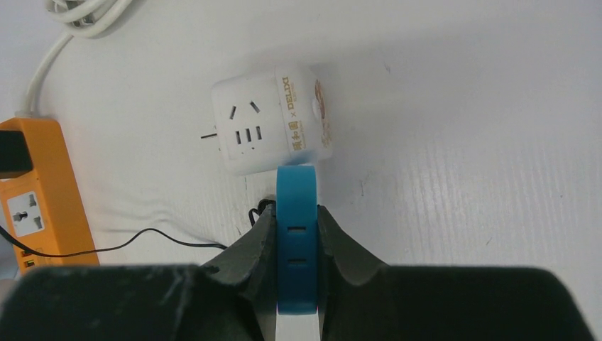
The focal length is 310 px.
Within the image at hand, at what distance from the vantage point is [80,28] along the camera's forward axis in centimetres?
24.6

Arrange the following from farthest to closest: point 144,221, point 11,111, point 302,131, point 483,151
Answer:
point 11,111, point 144,221, point 483,151, point 302,131

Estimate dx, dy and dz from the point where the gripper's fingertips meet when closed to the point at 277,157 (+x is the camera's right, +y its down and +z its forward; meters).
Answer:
(-0.012, -0.026, 0.018)

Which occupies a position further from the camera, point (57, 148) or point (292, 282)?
point (57, 148)

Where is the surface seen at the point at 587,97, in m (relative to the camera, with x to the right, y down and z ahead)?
(0.165, -0.044, 0.175)

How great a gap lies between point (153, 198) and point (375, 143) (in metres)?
0.187

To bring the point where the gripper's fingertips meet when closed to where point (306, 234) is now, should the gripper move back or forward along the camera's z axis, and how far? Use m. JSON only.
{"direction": "back", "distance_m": 0.026}

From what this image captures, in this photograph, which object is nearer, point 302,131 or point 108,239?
point 302,131

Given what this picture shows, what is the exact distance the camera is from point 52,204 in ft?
0.834

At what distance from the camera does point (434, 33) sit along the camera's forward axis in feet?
0.634

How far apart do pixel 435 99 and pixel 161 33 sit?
214 millimetres

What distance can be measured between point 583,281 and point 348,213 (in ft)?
0.477

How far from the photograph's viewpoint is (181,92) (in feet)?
0.800

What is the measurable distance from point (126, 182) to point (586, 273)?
33.6 cm

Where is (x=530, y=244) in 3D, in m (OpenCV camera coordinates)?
(0.142, 0.044, 0.189)

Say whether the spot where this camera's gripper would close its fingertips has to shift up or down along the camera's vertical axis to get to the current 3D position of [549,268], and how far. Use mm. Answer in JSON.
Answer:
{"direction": "down", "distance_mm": 41}

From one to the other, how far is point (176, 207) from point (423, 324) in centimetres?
25.2

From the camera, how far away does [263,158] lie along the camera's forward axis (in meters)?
0.170

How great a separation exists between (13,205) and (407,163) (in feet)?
1.057

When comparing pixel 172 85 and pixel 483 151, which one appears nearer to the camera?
pixel 483 151

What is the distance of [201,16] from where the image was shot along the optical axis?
0.768ft

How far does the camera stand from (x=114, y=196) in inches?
10.57

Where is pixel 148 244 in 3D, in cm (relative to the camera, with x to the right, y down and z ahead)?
(-13.2, 6.1, 26.3)

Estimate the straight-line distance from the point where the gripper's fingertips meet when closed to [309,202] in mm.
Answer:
27

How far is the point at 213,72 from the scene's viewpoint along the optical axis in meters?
0.235

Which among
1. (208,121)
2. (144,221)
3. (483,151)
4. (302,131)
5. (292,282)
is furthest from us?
(144,221)

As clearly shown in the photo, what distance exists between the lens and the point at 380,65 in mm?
204
